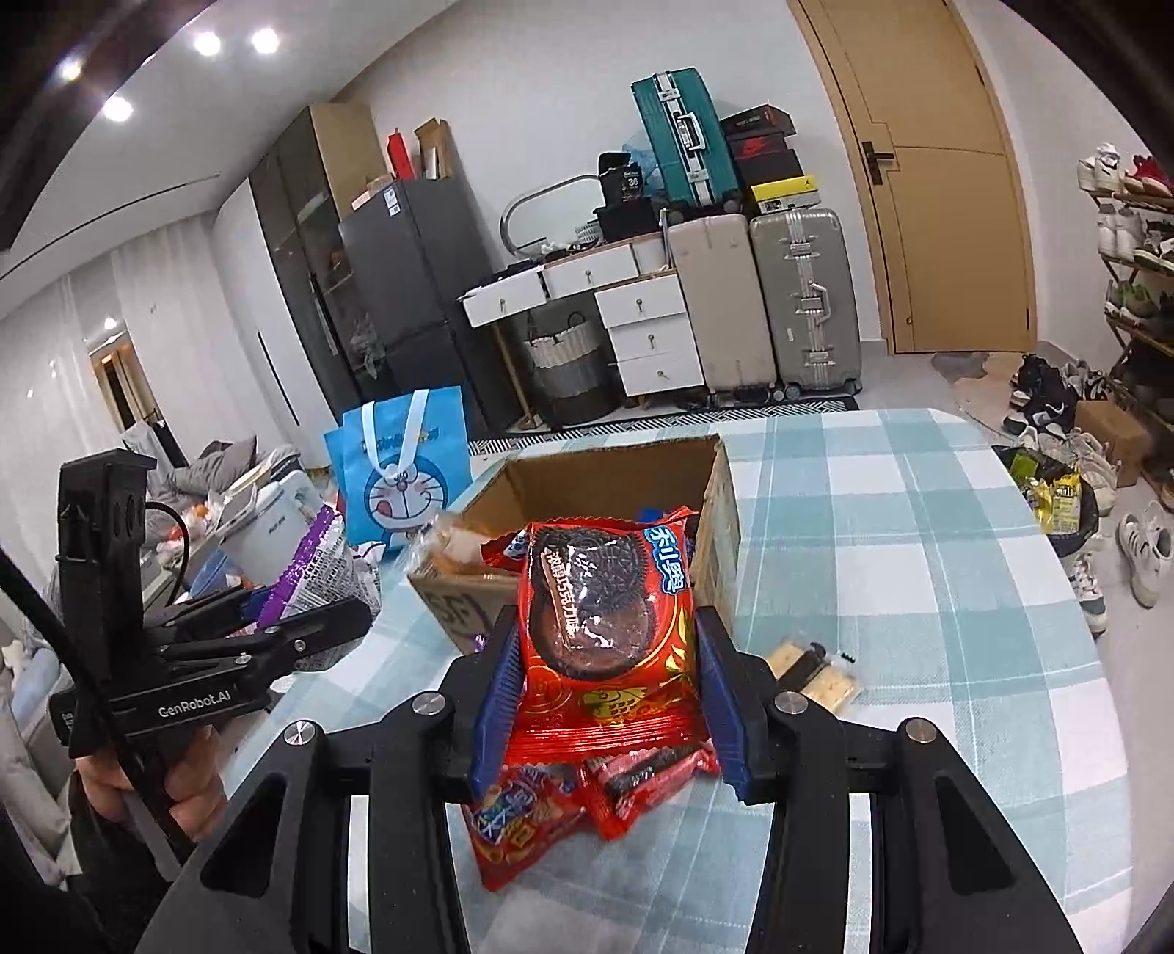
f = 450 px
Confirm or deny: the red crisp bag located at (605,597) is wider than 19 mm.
Yes.
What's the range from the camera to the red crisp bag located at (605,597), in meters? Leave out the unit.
0.101
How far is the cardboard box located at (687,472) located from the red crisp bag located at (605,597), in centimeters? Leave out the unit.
25.0
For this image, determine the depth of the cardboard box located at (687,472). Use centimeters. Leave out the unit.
33.9
